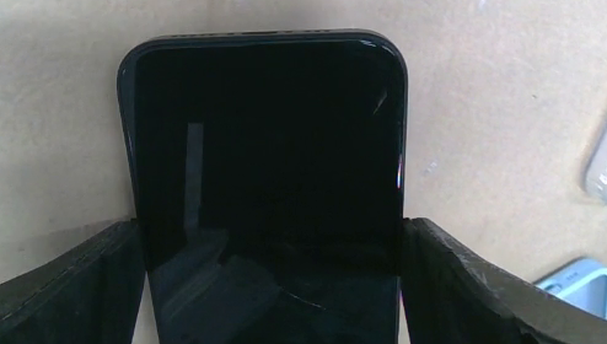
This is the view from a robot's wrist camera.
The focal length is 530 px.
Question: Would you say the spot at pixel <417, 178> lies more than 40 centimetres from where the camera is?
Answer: no

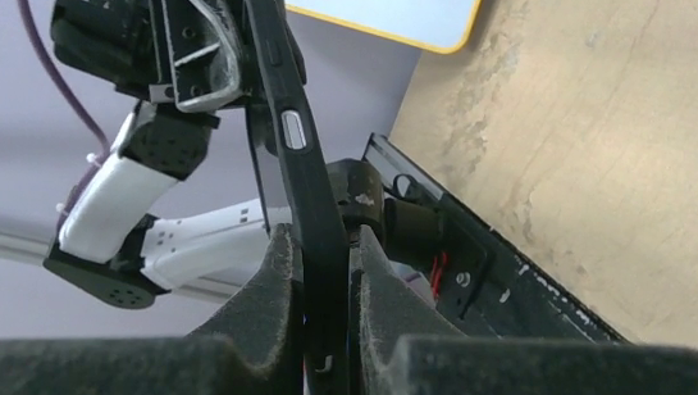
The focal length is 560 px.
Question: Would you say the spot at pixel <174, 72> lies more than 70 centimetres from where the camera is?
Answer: no

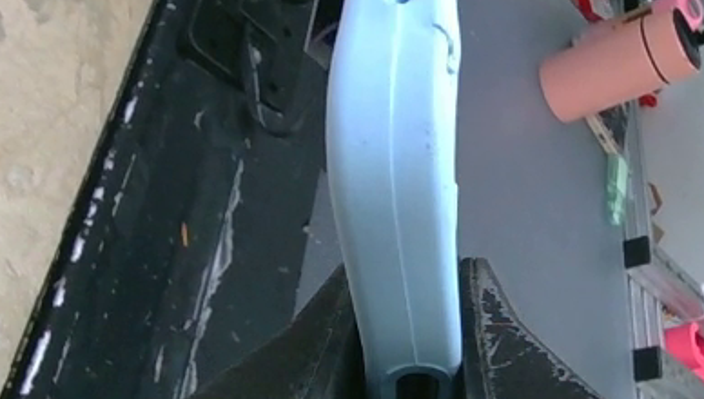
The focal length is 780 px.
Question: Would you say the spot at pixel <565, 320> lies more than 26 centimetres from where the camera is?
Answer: yes

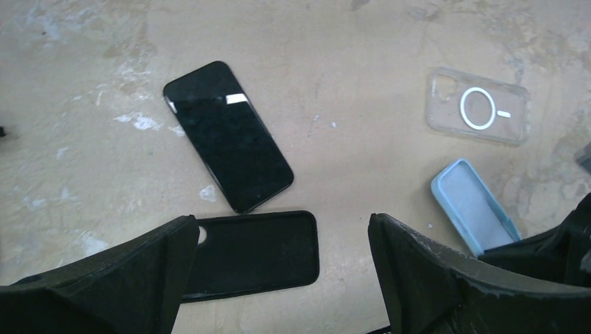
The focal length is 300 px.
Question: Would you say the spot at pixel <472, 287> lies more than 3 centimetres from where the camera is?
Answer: yes

